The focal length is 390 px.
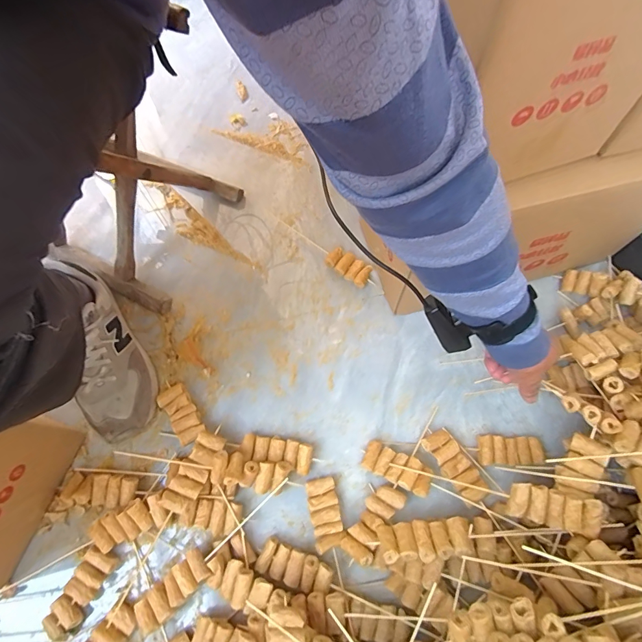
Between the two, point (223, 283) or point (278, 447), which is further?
point (223, 283)

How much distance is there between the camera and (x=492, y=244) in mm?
286

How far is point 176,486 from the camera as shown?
47.5cm

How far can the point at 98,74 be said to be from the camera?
284 mm

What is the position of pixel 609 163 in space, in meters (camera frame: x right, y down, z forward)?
(0.315, -0.171, 0.420)

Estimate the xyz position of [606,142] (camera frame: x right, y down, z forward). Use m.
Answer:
(0.299, -0.187, 0.404)

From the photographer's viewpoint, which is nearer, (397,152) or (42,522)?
(397,152)

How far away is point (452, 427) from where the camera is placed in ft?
1.795

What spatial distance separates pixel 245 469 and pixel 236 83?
0.764 meters

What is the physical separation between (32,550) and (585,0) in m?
0.771

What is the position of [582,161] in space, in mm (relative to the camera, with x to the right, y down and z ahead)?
(286, -175, 421)

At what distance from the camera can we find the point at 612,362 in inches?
19.38

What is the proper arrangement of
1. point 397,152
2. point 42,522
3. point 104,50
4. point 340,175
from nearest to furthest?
point 397,152 → point 340,175 → point 104,50 → point 42,522

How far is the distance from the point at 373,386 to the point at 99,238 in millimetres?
534

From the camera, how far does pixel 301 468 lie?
0.504 metres

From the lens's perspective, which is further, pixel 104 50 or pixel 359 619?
pixel 359 619

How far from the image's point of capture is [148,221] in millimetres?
688

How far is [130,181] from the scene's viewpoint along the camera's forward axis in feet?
1.790

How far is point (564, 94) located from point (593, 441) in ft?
1.178

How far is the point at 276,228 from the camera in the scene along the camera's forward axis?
0.683 m

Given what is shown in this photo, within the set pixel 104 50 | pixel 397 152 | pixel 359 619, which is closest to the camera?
pixel 397 152

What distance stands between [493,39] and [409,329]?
40.2 cm

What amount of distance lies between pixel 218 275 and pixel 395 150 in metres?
0.494
